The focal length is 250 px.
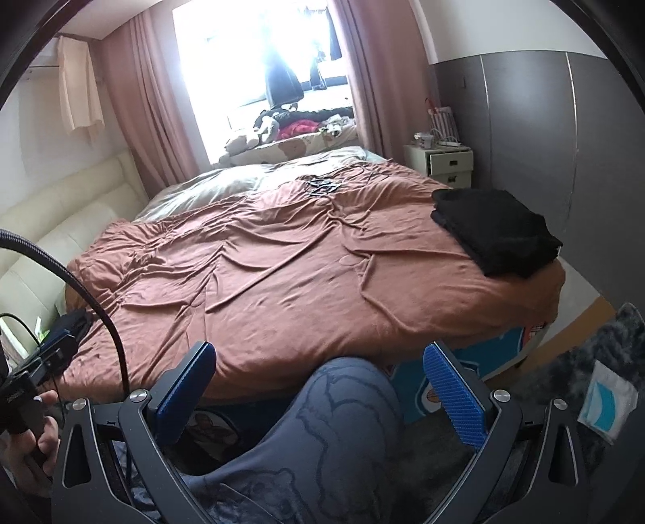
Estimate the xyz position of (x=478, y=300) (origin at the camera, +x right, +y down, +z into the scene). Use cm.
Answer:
(22.7, 4.3, 30.2)

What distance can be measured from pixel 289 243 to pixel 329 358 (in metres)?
0.302

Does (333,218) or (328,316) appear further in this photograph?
(333,218)

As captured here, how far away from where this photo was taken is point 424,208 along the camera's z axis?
562 millimetres

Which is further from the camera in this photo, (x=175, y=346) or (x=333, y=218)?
(x=333, y=218)

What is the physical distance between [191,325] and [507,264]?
0.518 m

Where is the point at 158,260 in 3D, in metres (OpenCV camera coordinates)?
(-0.446, -0.027, 0.582)

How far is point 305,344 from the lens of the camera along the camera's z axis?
29.1cm

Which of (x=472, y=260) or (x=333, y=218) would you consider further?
(x=333, y=218)

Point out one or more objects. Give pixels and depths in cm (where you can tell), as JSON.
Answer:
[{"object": "white nightstand", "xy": [443, 163]}, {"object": "bed", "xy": [281, 274], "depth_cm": 42.6}, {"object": "bright window", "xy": [258, 65]}, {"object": "trailing cable", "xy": [81, 282]}, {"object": "black pants", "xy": [497, 229], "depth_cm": 35.8}]

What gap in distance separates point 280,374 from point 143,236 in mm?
797

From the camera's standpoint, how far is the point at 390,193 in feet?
2.070

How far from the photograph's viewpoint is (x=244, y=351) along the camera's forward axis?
0.970 feet

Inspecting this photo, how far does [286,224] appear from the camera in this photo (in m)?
0.608

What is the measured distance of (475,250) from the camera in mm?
356

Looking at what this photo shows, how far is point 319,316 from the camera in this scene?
328 millimetres

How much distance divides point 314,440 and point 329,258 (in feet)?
1.047

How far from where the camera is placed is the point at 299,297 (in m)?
0.368
